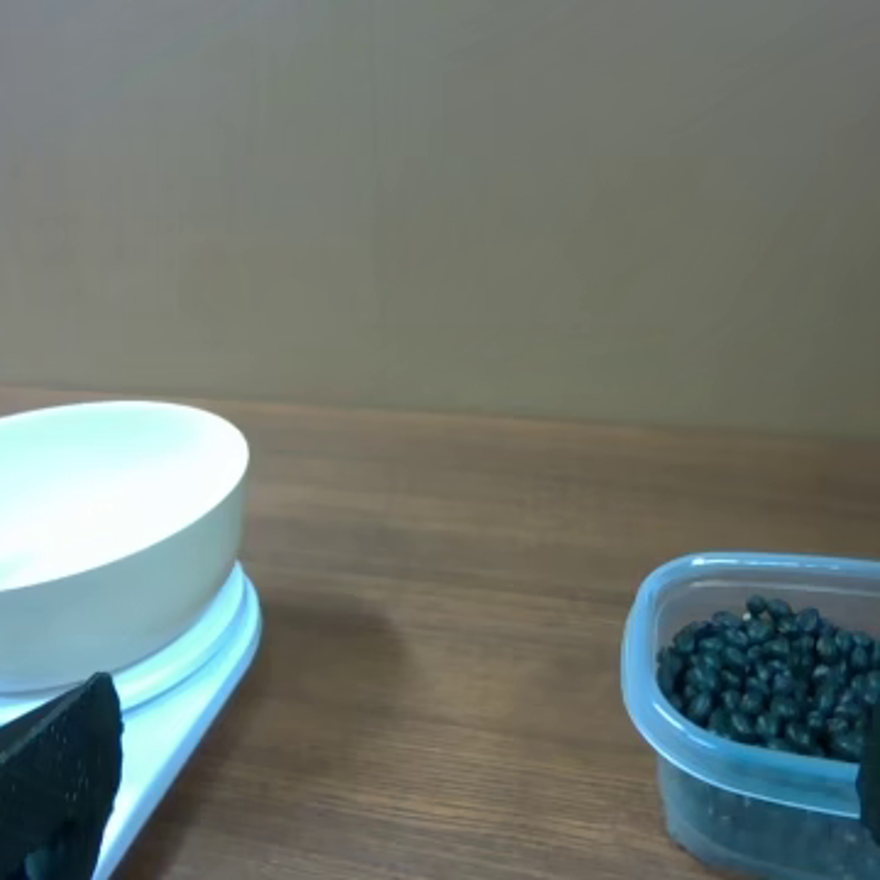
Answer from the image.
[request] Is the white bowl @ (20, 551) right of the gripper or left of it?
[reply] The white bowl is positioned to the gripper's left.
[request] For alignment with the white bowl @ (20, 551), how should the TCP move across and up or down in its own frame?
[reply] The sideways and vertical offset from the gripper's axis to the white bowl @ (20, 551) is 9.5 inches left and 5.5 inches down.
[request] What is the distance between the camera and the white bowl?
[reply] In this image, the depth of the white bowl is roughly 15.2 inches.
